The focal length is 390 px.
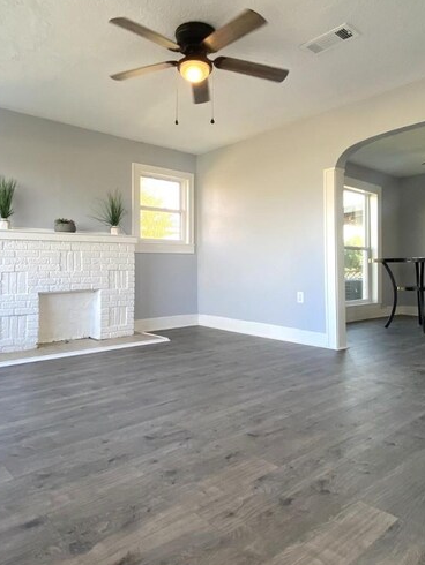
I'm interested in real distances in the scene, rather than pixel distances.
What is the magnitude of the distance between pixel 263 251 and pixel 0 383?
10.6 ft

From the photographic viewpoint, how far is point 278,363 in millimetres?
3597

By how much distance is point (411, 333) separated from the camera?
211 inches

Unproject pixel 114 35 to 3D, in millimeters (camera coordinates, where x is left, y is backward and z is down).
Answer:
(708, -2643, -1793)

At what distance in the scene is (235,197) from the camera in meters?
5.25

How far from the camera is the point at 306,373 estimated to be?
10.9 ft

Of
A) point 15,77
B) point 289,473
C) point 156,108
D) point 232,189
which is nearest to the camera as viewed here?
point 289,473

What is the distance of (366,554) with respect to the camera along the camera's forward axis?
51.0 inches

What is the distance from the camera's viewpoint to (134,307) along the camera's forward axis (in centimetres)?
507

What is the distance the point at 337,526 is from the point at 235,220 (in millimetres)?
4203

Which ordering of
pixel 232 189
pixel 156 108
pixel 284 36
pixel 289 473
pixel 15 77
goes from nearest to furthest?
pixel 289 473 → pixel 284 36 → pixel 15 77 → pixel 156 108 → pixel 232 189

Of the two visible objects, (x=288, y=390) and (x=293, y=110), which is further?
(x=293, y=110)

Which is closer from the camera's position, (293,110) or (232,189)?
(293,110)

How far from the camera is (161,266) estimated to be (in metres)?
5.47

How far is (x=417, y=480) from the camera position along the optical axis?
174cm

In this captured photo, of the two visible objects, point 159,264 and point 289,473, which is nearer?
point 289,473

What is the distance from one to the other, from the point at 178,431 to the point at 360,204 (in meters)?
5.67

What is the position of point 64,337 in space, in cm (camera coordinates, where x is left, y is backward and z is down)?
(172, -443, 61)

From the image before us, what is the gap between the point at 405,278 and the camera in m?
7.35

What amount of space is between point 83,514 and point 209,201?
4.67 m

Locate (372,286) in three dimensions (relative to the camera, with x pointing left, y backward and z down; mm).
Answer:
(-2698, -6834, 23)

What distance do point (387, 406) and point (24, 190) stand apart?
3982 millimetres

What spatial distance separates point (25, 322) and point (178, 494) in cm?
296
